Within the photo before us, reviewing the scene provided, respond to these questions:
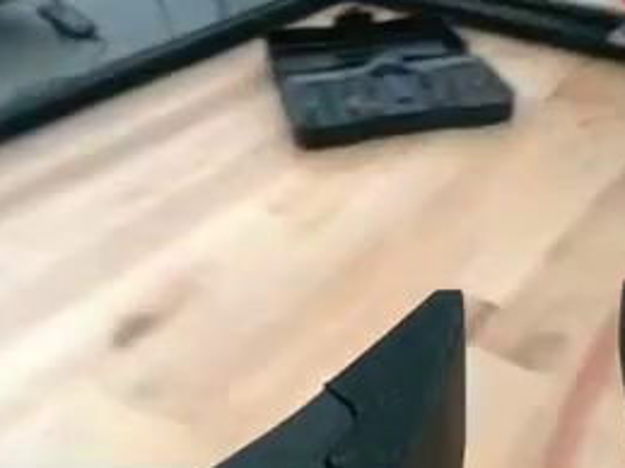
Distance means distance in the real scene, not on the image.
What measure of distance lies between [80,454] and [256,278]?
0.126 meters

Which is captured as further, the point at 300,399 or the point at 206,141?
the point at 206,141

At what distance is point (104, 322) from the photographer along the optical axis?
0.423 metres

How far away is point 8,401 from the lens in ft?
1.261

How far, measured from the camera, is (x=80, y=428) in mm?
365

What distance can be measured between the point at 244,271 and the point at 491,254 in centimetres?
13.6

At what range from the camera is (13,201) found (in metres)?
0.528

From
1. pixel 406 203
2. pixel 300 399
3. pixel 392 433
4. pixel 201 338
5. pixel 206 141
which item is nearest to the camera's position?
pixel 392 433

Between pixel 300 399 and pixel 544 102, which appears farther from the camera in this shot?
pixel 544 102

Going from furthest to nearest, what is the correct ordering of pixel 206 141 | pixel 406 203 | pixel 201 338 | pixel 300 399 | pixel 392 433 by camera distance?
pixel 206 141, pixel 406 203, pixel 201 338, pixel 300 399, pixel 392 433

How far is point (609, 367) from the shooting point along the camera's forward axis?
35.3 cm

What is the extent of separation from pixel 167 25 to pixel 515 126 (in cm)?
262.7

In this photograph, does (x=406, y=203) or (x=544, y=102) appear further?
(x=544, y=102)

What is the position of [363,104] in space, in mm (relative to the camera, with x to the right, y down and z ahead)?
(38, -92, 560)

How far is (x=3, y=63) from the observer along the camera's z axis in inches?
108.82

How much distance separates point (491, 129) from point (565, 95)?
0.282ft

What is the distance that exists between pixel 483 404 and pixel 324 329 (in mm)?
91

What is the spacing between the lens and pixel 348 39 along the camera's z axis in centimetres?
68.5

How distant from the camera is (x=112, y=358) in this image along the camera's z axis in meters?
0.400

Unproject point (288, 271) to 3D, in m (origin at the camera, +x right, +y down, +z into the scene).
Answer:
(-0.011, 0.020, 0.441)

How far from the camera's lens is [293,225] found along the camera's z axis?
477 mm

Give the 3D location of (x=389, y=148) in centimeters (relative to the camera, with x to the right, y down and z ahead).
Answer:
(5.5, -6.0, 54.6)

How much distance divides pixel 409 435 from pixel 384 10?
0.748 meters
